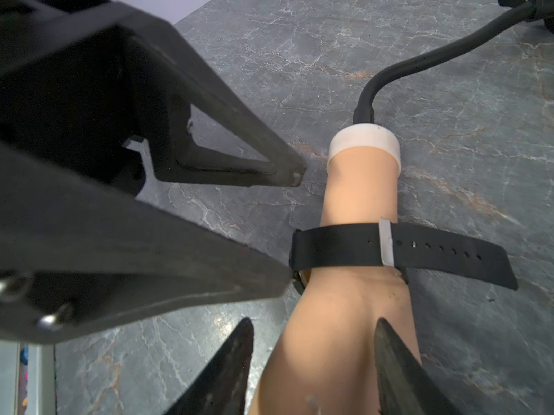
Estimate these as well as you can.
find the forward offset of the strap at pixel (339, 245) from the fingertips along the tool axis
around 2.1 centimeters
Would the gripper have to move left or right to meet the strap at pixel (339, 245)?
right
